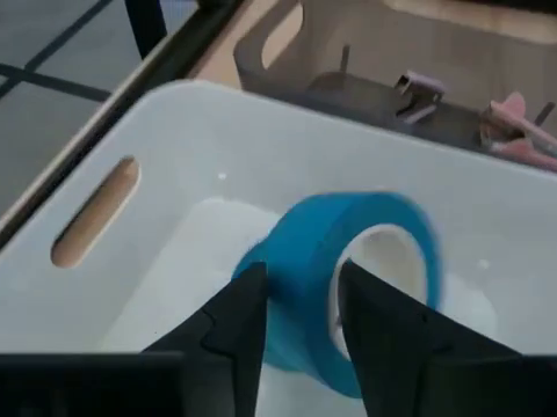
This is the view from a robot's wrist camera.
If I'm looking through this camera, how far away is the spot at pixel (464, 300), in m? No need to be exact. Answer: approx. 0.19m
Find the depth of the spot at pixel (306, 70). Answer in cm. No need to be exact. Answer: approx. 28cm
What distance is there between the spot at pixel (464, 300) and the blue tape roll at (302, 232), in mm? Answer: approx. 132mm
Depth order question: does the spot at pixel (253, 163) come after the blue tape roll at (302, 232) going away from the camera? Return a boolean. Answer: true
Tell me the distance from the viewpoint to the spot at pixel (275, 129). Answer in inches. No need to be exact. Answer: approx. 7in
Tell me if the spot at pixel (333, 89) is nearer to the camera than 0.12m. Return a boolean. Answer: false
